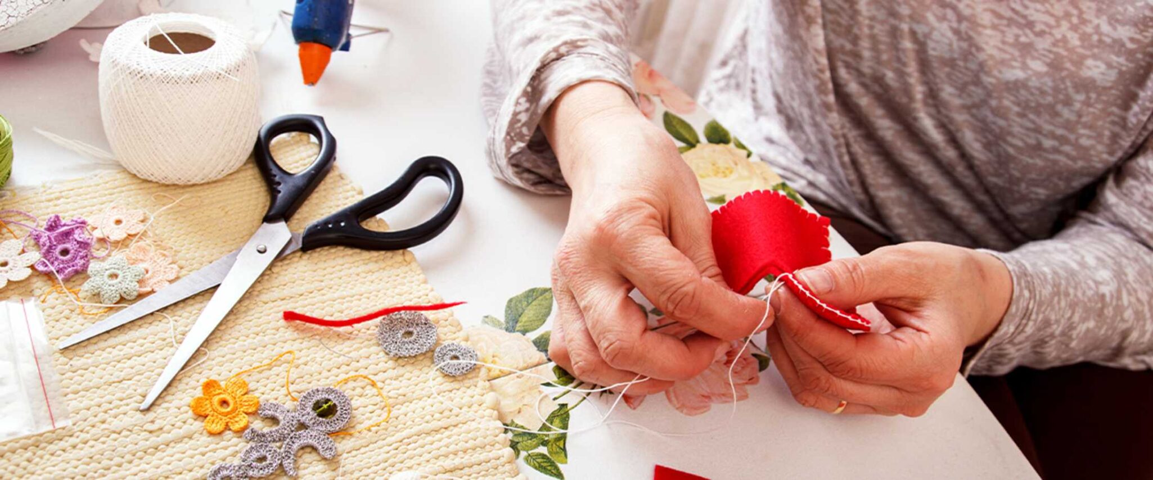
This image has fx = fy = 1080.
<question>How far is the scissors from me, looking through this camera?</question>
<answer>Its depth is about 51.7 cm.</answer>
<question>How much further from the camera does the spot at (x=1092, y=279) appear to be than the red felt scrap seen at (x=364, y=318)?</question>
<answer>It's 9.3 cm farther away.</answer>
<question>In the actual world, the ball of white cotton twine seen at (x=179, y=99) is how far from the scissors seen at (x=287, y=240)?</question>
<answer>8.1 cm</answer>
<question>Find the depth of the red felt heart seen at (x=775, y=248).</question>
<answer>The camera is 50.4 cm from the red felt heart seen at (x=775, y=248).</answer>
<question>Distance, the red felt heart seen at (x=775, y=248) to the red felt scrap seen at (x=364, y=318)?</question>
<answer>Straight line: 19.4 cm.</answer>
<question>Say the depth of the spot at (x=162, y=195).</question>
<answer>That's 53.2 cm.</answer>
